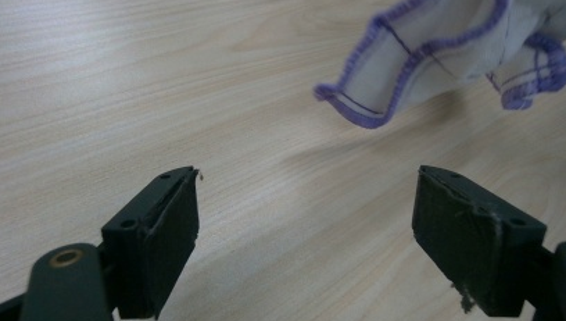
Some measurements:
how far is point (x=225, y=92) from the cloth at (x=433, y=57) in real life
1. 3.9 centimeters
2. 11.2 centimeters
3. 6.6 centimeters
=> 2
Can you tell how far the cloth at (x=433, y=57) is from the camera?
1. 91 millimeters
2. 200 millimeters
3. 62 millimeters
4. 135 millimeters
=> 4
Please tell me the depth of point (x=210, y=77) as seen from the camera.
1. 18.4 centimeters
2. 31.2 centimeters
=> 1
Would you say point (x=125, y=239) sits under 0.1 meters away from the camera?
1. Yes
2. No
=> 1
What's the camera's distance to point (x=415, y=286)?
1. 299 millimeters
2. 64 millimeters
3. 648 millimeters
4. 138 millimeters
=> 4
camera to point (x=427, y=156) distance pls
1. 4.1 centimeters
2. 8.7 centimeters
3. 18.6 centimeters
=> 3
